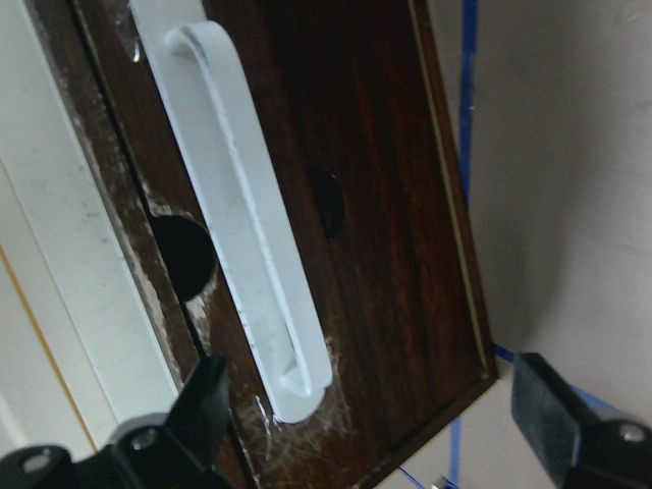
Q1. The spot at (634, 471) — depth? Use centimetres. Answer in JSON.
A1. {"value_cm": 8.4}

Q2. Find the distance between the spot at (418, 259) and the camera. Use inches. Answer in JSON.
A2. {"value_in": 11.5}

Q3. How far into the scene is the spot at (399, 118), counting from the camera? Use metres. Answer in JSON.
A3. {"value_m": 0.274}

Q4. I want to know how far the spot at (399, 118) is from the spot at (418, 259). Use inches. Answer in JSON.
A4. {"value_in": 3.3}

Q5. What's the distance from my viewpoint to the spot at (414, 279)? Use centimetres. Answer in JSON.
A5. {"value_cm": 29.0}

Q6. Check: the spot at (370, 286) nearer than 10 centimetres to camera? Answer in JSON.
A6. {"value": false}

